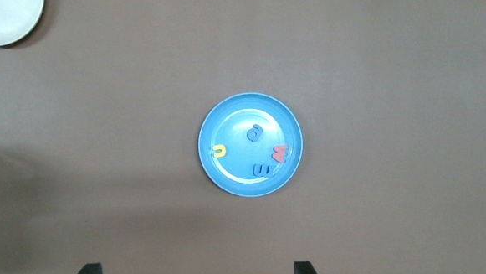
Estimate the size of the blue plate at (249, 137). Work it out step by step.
Real span ≈ 19.7 cm
Opposite edges: (198, 144), (302, 144)
Span in pixels = 302 - 198 = 104 px
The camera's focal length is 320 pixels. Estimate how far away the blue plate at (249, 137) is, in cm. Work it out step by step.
Distance from the camera = focal length * real span / span in pixels = 320 * 19.7 / 104 = 60.6 cm
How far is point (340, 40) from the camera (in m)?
0.623
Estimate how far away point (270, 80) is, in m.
0.630
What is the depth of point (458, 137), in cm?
62.7
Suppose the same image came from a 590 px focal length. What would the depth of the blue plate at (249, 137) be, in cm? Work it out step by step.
Distance from the camera = focal length * real span / span in pixels = 590 * 19.7 / 104 = 111.8 cm
